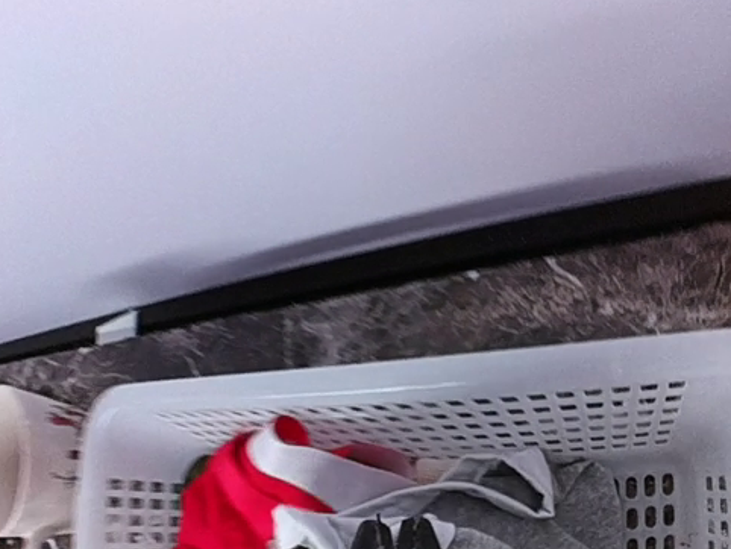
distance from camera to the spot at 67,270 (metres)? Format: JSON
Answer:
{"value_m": 0.372}
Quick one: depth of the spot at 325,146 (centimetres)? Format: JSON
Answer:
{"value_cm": 25.4}
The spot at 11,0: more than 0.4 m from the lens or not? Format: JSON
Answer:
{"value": false}
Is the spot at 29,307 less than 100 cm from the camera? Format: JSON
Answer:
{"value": true}
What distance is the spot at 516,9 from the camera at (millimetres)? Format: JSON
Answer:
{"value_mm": 175}
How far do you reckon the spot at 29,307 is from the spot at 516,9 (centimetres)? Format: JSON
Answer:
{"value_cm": 49.2}
